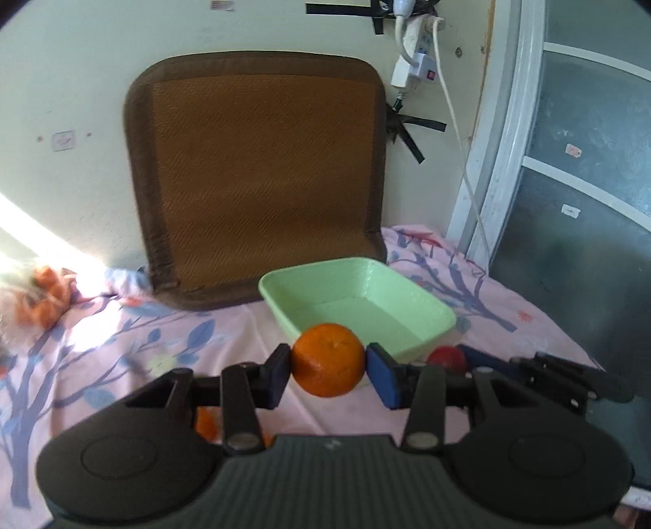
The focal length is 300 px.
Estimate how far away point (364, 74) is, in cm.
38.2
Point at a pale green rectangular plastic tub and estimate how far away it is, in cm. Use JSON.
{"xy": [431, 311], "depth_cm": 33.9}
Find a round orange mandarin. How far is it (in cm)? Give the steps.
Location: (327, 359)
Opposite edges: (292, 360), (365, 360)
Size in pixels = 365 − 292 = 73 px
Actual size ≈ 3.5 cm
Depth = focal length × actual size ÷ size in pixels = 300 × 3.5 ÷ 73 = 14.4 cm
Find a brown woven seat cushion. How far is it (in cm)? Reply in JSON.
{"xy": [256, 183], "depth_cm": 39.6}
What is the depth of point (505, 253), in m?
0.608
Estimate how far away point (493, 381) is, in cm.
8.3
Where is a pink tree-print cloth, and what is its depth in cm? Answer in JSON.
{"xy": [122, 346], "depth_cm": 26.0}
